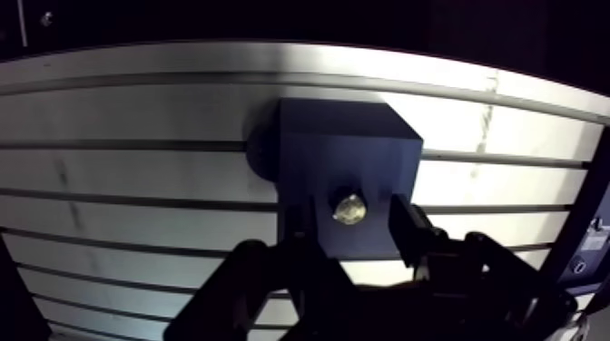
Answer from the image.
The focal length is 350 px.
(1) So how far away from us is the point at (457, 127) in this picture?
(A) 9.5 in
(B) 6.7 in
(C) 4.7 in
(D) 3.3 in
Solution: A
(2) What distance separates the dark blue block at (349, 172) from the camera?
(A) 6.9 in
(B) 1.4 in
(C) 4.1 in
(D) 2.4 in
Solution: A
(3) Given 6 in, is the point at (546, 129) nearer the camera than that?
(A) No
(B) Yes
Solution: A
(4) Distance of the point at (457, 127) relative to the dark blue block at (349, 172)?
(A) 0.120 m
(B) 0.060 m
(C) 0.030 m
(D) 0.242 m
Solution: A
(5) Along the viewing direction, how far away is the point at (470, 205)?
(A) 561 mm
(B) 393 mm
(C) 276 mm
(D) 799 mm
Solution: C
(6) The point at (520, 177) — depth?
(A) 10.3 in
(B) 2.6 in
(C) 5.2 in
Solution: A
